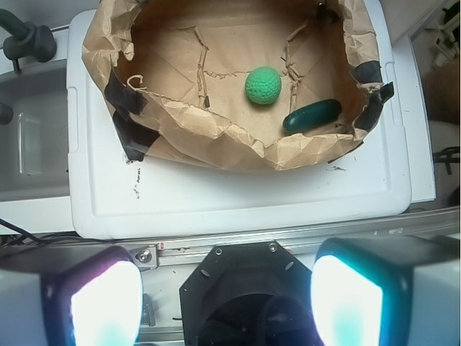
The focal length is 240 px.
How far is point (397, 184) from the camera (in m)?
0.27
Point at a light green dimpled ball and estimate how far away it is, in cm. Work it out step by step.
Pixel: (263, 84)
Edge pixels: (263, 67), (263, 104)
Size in pixels = 104 - 67 = 37 px
True size ≈ 4.0 cm
Distance from the camera = focal length * true size / size in pixels = 240 * 4.0 / 37 = 25.9 cm
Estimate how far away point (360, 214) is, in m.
0.27
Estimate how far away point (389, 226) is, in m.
0.28
